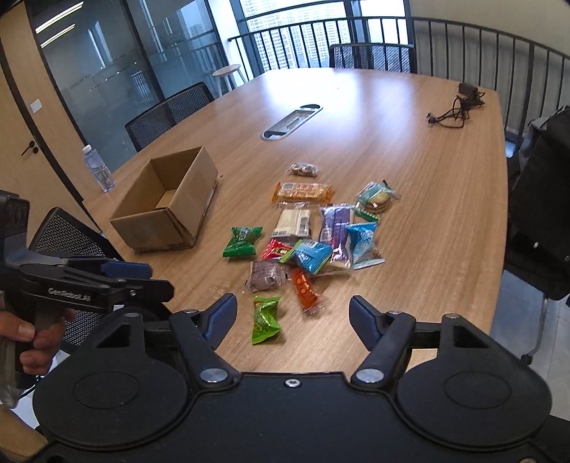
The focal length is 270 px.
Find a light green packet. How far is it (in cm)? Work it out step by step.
Location: (265, 319)
Edges: (253, 320), (277, 320)
Span in the image = 277 − 253 = 24 px
True span ≈ 3.0 cm
Depth = focal length × true span ÷ span in the image = 270 × 3.0 ÷ 24 = 33.8 cm
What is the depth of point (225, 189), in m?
0.57
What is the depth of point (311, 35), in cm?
175.5
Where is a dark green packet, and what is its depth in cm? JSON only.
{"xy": [242, 240], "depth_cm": 41.2}
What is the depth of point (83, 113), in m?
1.48
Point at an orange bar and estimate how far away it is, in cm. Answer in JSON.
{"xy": [305, 289], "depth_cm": 33.3}
